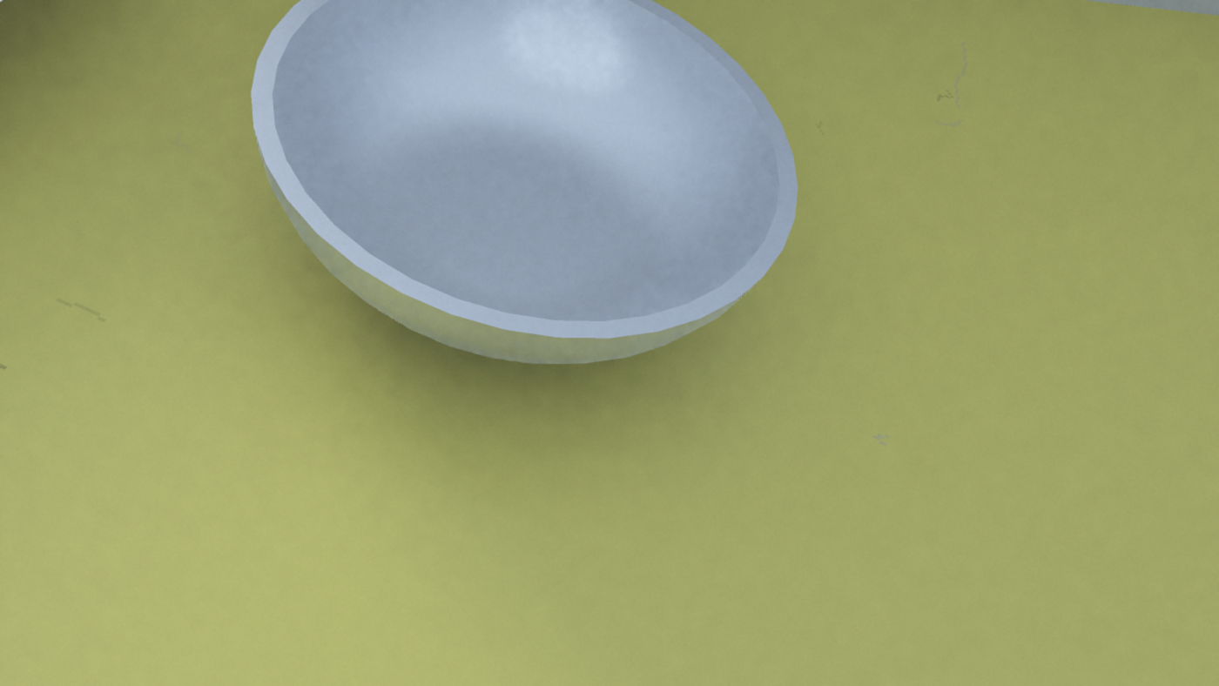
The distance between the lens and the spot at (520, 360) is 22.1 cm.
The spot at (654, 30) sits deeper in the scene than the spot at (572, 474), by 3.6 cm.
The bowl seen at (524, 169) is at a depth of 26.1 cm.
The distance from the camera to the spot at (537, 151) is 26.4 cm.
